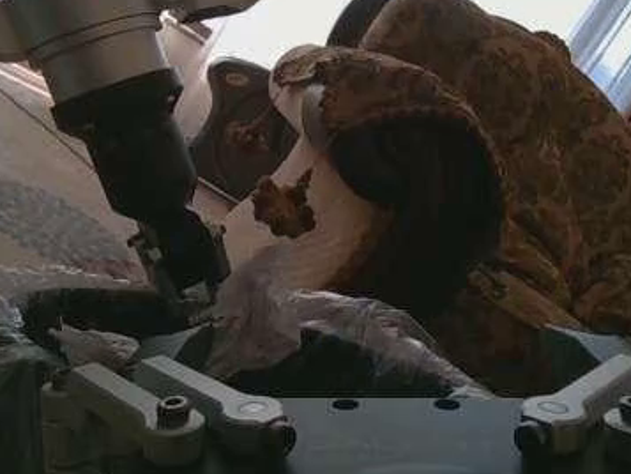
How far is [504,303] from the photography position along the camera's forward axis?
3.599 ft

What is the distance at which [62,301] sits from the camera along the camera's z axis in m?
0.307

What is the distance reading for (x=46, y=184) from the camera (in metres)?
1.711

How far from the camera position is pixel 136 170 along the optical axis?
1.146 ft

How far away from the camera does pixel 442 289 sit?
43.00 inches

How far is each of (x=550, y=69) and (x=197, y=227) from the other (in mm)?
1538

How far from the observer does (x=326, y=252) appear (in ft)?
3.633

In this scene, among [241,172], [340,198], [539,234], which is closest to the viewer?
[340,198]

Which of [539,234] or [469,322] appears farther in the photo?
[539,234]

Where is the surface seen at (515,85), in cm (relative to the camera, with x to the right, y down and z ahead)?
(48.7, -36.9, 164.8)

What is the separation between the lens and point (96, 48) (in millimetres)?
330

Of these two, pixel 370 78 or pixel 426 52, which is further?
pixel 426 52

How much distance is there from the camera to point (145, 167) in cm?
35.0

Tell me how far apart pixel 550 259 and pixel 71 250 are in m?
1.052

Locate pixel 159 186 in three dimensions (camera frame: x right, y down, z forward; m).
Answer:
(-0.078, -0.026, 0.353)

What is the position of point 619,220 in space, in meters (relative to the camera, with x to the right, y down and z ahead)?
(0.793, -0.044, 1.774)

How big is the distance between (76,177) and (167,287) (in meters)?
1.662

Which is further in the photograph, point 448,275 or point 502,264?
point 502,264

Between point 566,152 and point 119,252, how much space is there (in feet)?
3.633

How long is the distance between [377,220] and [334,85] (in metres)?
0.220

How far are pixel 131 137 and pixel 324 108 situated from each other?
66.3 cm

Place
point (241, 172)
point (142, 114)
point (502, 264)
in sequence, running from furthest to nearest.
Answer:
point (241, 172)
point (502, 264)
point (142, 114)

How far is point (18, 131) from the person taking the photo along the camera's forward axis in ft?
6.412
